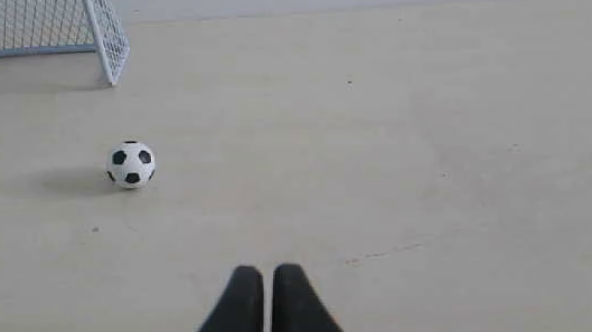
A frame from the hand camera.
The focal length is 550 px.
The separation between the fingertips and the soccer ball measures 30 centimeters.
